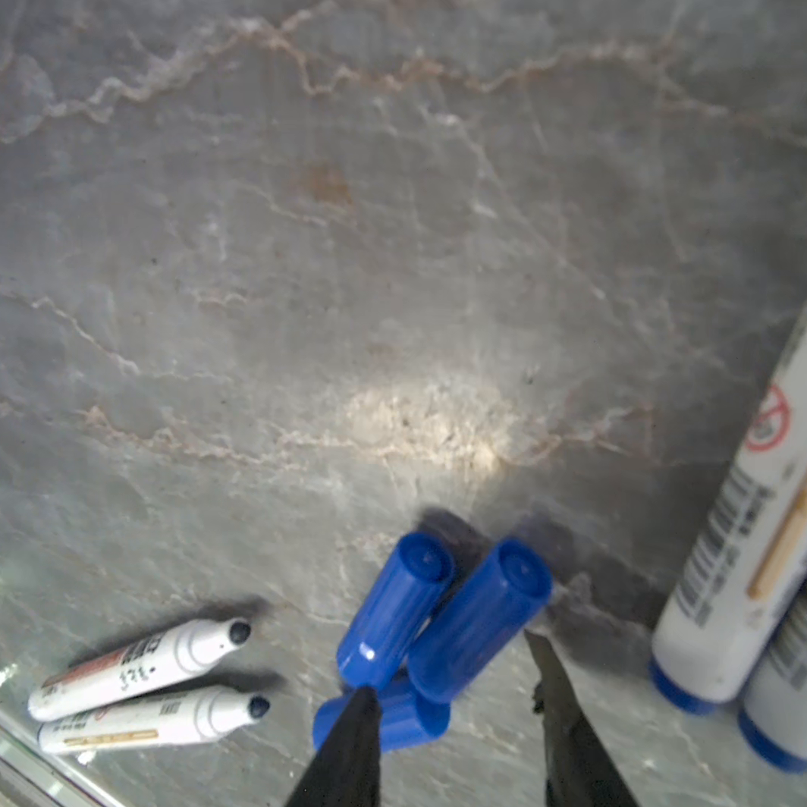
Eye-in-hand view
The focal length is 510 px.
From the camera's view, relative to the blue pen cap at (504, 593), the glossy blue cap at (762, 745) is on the right.
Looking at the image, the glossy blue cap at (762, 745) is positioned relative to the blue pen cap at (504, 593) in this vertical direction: down.
